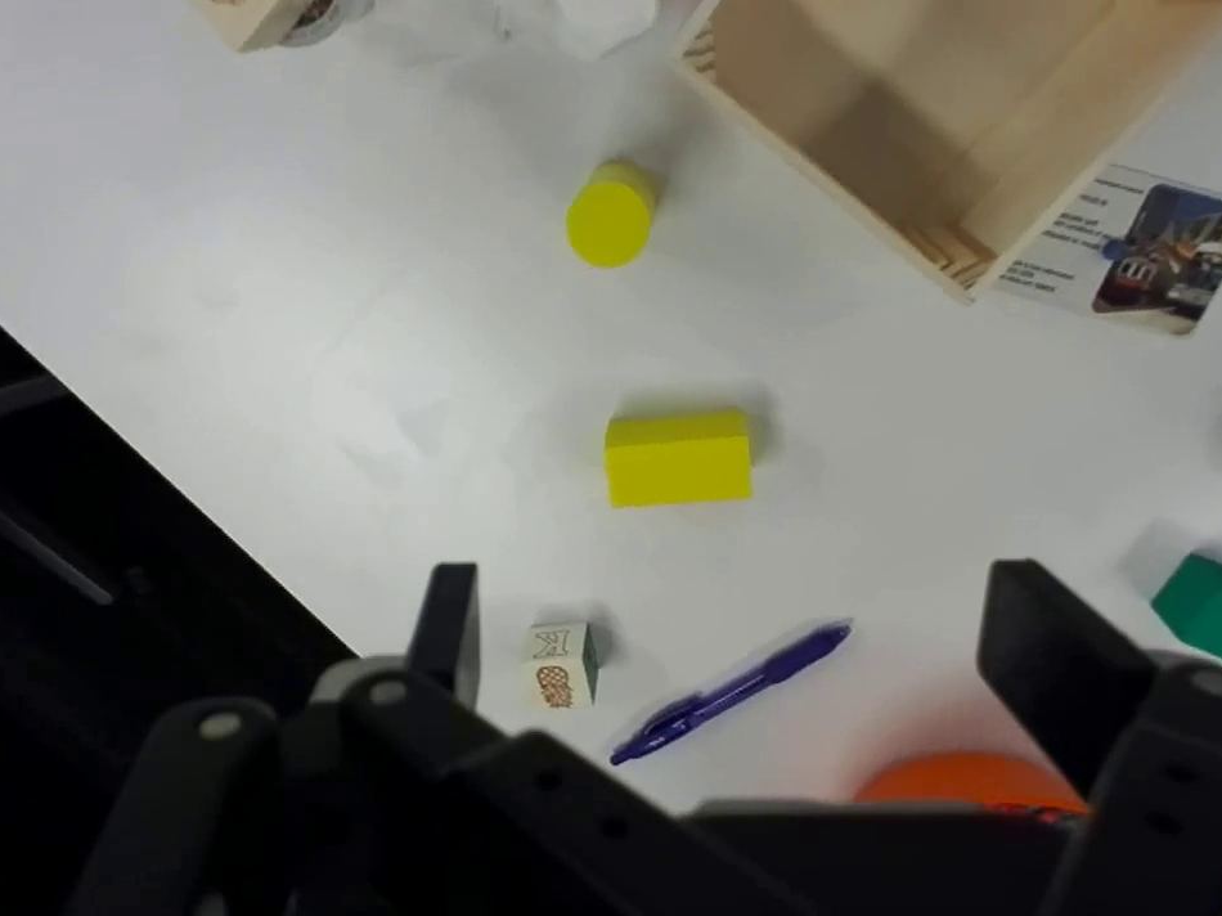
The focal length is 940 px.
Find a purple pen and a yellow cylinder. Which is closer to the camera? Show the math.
Purple pen: pixel (732, 691), depth ≈ 46.2 cm
Yellow cylinder: pixel (611, 220), depth ≈ 31.9 cm
Compare the depths: 31.9 < 46.2
Answer: yellow cylinder
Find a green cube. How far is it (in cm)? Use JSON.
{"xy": [1216, 606], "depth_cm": 38.9}
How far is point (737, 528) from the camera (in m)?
0.429
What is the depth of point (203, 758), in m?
0.100
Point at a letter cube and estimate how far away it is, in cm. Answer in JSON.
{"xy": [561, 665], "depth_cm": 43.0}
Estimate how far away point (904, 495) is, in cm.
41.2
